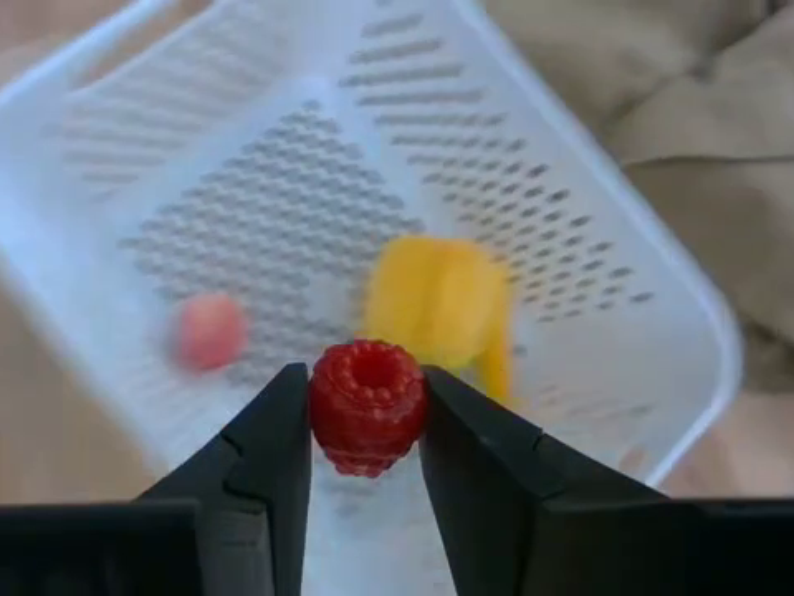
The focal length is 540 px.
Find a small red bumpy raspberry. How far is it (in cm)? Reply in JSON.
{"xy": [368, 406], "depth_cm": 9.9}
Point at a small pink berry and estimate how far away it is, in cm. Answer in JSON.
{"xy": [207, 328], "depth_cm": 20.5}
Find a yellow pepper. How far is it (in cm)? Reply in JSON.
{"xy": [444, 302], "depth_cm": 19.2}
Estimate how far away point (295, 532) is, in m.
0.079
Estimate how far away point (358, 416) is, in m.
0.098
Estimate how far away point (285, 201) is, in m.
0.231
